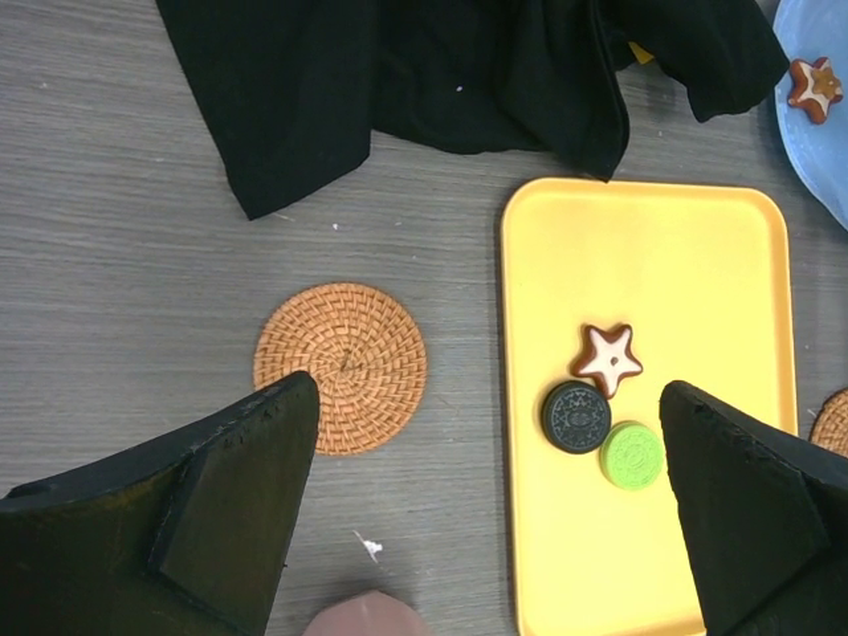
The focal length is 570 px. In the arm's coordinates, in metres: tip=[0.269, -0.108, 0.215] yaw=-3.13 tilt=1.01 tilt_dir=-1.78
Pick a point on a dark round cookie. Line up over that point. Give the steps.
Dark round cookie: pixel (575, 407)
Going straight down, the gripper lands at: (383, 383)
Offset right in the picture ≈ 0.117 m
Offset up in the picture ≈ -0.015 m
Picture right, in the arm's axes = (cos(yaw), sin(yaw)) = (cos(-3.13), sin(-3.13)) = (-1.000, -0.012)
Picture up, in the arm's axes = (-sin(yaw), cos(yaw)) = (0.012, -1.000)
Move = offset right × picture right + offset up × picture up = 0.117 × (-1.000, -0.012) + (-0.015) × (0.012, -1.000) = (-0.117, 0.014) m
Goal = tip + move = (0.269, -0.108) + (-0.117, 0.014) = (0.152, -0.094) m
Distance to move = √((-0.117)² + 0.014²) = 0.118 m
Lined up before the move (within 0.02 m)? 0.118 ≥ 0.02, so no
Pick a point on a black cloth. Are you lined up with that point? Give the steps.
Black cloth: pixel (473, 76)
Going straight down, the gripper lands at: (383, 383)
Offset right in the picture ≈ 0.045 m
Offset up in the picture ≈ 0.179 m
Picture right, in the arm's axes = (cos(yaw), sin(yaw)) = (cos(-3.13), sin(-3.13)) = (-1.000, -0.012)
Picture up, in the arm's axes = (-sin(yaw), cos(yaw)) = (0.012, -1.000)
Move = offset right × picture right + offset up × picture up = 0.045 × (-1.000, -0.012) + 0.179 × (0.012, -1.000) = (-0.043, -0.180) m
Goal = tip + move = (0.269, -0.108) + (-0.043, -0.180) = (0.226, -0.288) m
Distance to move = √((-0.043)² + (-0.180)²) = 0.185 m
Lined up (within 0.02 m)? 0.185 ≥ 0.02, so no
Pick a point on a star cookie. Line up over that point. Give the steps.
Star cookie: pixel (606, 363)
Going straight down, the gripper lands at: (383, 383)
Offset right in the picture ≈ 0.139 m
Offset up in the picture ≈ 0.011 m
Picture right, in the arm's axes = (cos(yaw), sin(yaw)) = (cos(-3.13), sin(-3.13)) = (-1.000, -0.012)
Picture up, in the arm's axes = (-sin(yaw), cos(yaw)) = (0.012, -1.000)
Move = offset right × picture right + offset up × picture up = 0.139 × (-1.000, -0.012) + 0.011 × (0.012, -1.000) = (-0.139, -0.013) m
Goal = tip + move = (0.269, -0.108) + (-0.139, -0.013) = (0.130, -0.121) m
Distance to move = √((-0.139)² + (-0.013)²) = 0.140 m
Lined up before the move (within 0.02 m)? 0.140 ≥ 0.02, so no
